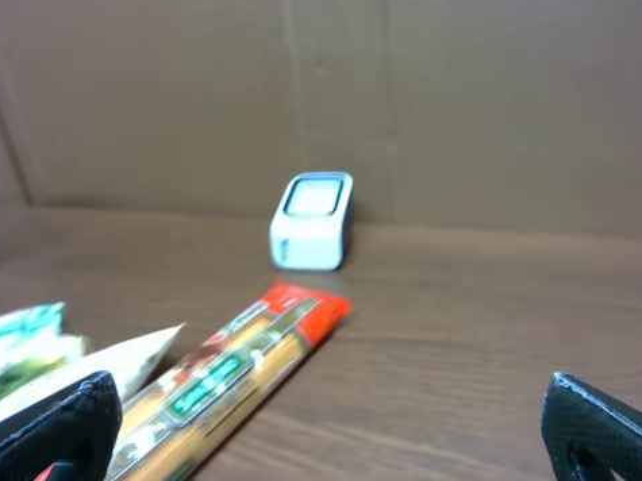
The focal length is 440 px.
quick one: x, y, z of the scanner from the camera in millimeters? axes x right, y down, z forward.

(-21, -19, 544)

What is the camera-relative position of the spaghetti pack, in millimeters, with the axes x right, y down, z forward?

(-71, 103, 346)

